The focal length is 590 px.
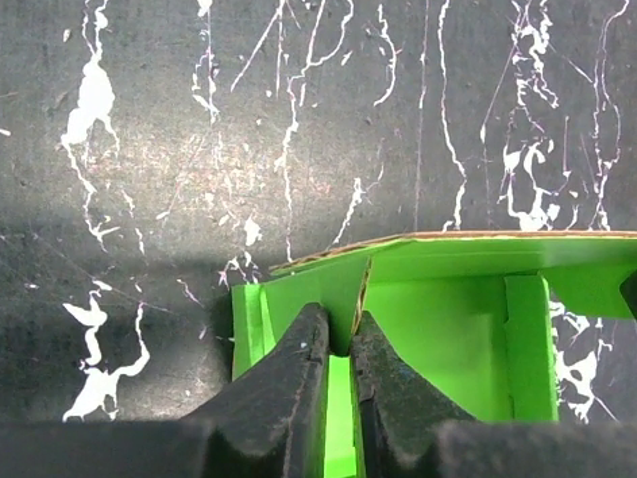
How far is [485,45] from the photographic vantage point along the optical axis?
0.832ft

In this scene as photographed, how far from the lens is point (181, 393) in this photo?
209 mm

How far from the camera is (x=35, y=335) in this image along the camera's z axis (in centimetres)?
19.1

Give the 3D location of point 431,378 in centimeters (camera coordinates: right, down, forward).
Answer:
(4.7, 5.8, 23.9)

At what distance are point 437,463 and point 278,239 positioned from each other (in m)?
0.19

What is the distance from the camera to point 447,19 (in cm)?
24.6

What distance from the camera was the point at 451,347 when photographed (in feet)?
0.80

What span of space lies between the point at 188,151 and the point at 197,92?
21 millimetres

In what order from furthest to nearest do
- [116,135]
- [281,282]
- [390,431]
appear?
[116,135], [281,282], [390,431]

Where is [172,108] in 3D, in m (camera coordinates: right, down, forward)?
(-0.050, -0.045, 0.205)

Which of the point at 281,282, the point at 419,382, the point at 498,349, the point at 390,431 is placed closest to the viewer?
the point at 390,431

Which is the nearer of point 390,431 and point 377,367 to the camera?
point 390,431

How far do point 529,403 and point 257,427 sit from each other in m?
0.20

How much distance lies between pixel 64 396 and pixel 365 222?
0.12m

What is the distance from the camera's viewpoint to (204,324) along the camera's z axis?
211 millimetres

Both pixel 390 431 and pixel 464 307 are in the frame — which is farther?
pixel 464 307

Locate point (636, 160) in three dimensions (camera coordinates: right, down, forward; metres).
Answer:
(0.163, -0.040, 0.290)

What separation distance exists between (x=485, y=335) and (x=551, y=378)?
0.105ft

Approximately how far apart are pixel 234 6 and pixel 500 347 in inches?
6.88

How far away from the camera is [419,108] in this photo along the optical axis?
0.24 meters

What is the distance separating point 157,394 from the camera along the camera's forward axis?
0.676ft

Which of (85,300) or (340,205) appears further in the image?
(340,205)

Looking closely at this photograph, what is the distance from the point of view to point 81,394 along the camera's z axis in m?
0.20
